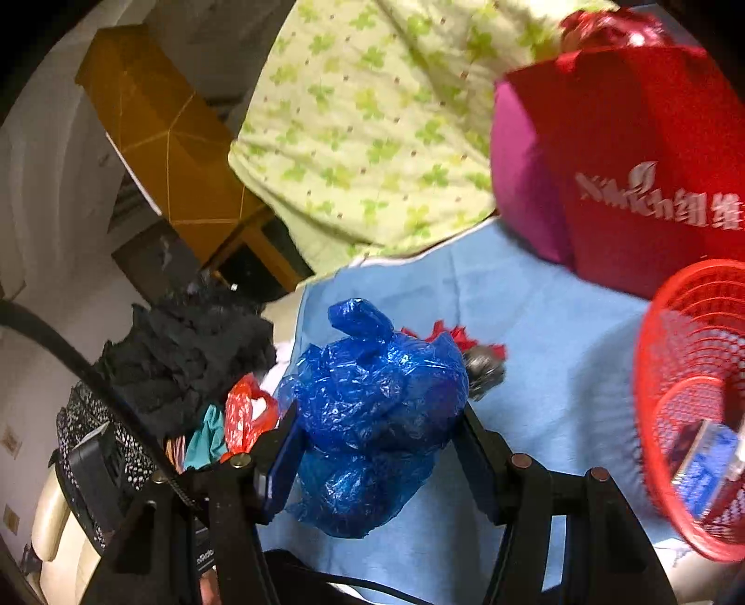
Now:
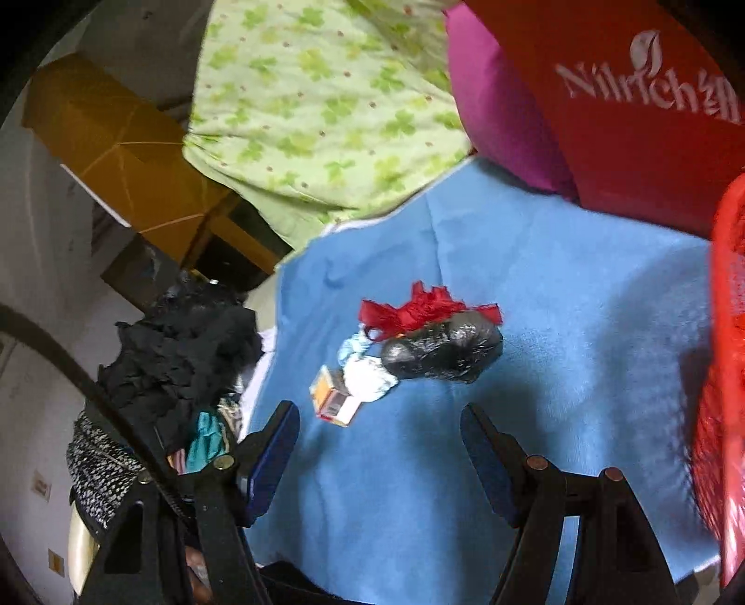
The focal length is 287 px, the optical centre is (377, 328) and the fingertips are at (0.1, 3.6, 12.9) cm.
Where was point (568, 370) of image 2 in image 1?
[551, 397]
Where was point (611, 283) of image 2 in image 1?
[594, 337]
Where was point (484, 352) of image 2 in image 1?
[491, 378]
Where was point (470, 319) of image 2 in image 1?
[484, 352]
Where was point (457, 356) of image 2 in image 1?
[471, 379]
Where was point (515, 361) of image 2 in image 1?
[512, 388]
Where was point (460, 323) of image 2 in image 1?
[476, 354]
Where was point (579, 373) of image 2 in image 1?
[560, 400]
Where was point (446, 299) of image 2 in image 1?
[463, 337]
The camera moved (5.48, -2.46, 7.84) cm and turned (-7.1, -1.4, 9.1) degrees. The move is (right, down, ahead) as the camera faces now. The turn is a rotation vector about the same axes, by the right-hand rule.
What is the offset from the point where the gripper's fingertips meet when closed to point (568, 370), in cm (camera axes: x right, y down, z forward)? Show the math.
In image 1: (551, 397)
Lens distortion: large, but it mostly cancels out here
Corrected for the turn = (551, 397) rotated by (7.1, 1.4, -9.1) degrees = (564, 333)
Parallax in y = 333 - 370 = -37 px
Pixels from centre = 333 - 328 = 5 px
Depth = (focal length * move down - pixels from centre * move ahead) / parallax = (287 * (-2.46) - 5 * 7.84) / (-37) = (-706.02 - 39.2) / (-37) = -745.22 / (-37) = 20.1 cm
Right of the camera ≈ 16.0 cm
Down from the camera ≈ 3.6 cm
From the fingertips = (right, down, depth) - fingertips = (16.0, 3.6, 20.1) - (0.1, 3.6, 12.9) = (15.9, 0.0, 7.2) cm
Would the fingertips close on that exact spot? no
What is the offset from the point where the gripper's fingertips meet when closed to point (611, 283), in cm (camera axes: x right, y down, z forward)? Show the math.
In image 1: (594, 337)
Lens distortion: too large to triangulate
Depth ≈ 20.2 cm
Right of the camera ≈ 22.1 cm
Down from the camera ≈ -4.3 cm
From the fingertips = (right, down, depth) - fingertips = (22.1, -4.3, 20.2) - (0.1, 3.6, 12.9) = (22.0, -7.9, 7.3) cm
Would the fingertips close on that exact spot? no
